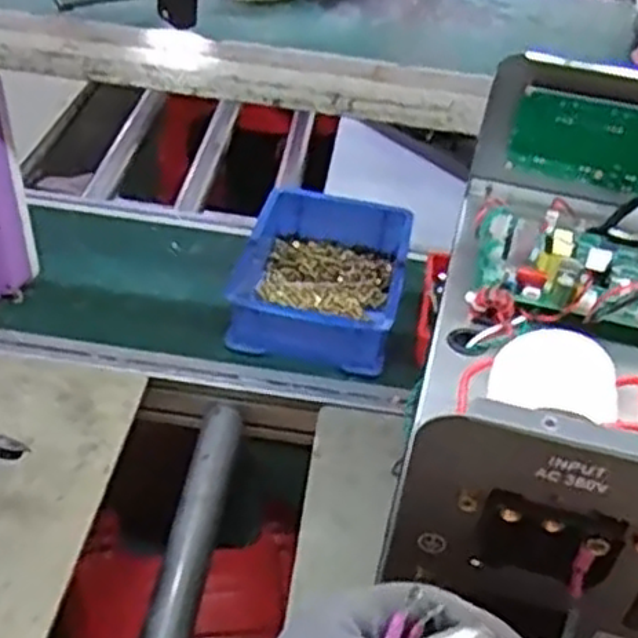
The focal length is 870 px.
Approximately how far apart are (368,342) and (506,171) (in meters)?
0.324

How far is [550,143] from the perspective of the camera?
29.46 inches

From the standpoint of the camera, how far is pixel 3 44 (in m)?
0.875

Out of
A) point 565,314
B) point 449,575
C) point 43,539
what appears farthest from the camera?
point 43,539

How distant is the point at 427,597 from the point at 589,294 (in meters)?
0.347

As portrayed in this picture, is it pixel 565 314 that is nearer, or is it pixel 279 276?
pixel 565 314

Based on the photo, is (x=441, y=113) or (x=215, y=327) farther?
(x=215, y=327)

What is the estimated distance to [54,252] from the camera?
1.190 metres

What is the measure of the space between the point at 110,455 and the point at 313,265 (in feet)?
1.419

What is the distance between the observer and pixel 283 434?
1029 mm

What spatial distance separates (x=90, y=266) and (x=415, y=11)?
0.547 metres

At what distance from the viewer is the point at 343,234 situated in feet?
4.212

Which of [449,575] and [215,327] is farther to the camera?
[215,327]

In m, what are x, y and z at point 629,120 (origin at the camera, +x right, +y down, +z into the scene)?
(0.250, -0.159, 0.717)

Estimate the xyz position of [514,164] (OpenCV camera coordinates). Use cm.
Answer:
(17.0, -13.3, 76.9)

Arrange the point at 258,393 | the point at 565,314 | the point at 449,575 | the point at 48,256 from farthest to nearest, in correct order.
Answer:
1. the point at 48,256
2. the point at 258,393
3. the point at 565,314
4. the point at 449,575

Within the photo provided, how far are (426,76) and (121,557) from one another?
2.730 feet

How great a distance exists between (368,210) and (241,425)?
1.312 ft

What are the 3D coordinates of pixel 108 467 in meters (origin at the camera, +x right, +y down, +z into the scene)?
(-0.227, 0.160, 0.927)

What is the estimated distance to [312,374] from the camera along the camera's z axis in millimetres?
1092

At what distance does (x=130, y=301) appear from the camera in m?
1.185

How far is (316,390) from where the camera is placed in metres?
1.063

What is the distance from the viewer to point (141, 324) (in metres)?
1.179
